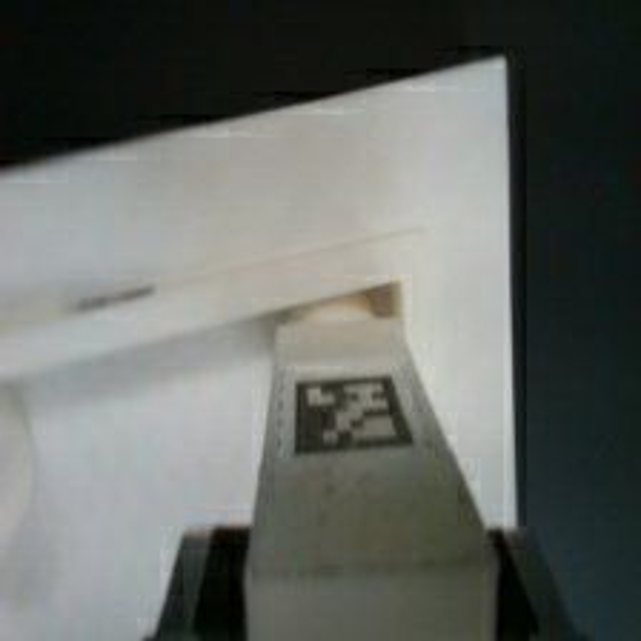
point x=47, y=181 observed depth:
0.111 metres
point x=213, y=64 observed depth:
0.132 metres
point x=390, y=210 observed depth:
0.111 metres
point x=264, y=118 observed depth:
0.108 metres
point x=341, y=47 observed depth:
0.131 metres
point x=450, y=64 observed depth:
0.131 metres
